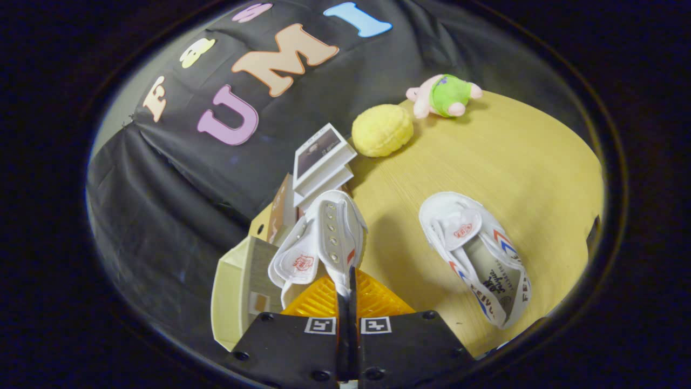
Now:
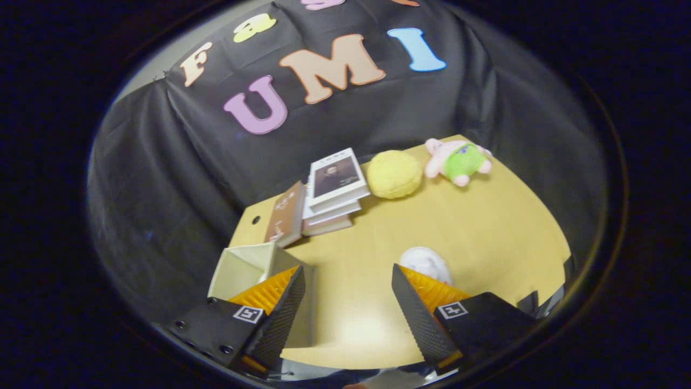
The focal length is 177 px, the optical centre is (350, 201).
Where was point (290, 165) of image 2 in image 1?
[281, 165]
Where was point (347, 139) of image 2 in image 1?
[327, 119]
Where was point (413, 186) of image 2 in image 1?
[406, 131]
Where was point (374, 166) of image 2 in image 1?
[355, 126]
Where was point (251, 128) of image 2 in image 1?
[230, 140]
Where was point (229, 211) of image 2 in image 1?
[235, 228]
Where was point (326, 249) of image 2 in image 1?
hidden
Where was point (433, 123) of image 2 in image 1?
[407, 78]
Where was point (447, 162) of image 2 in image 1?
[432, 96]
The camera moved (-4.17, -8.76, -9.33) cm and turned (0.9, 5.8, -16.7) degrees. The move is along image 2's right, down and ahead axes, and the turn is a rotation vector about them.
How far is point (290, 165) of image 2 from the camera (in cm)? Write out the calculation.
Match in image 1: (281, 165)
Lens distortion: too large to triangulate
Depth ≈ 88.7 cm
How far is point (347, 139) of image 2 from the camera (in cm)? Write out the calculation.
Match in image 1: (327, 119)
Lens distortion: too large to triangulate
Depth ≈ 79.7 cm
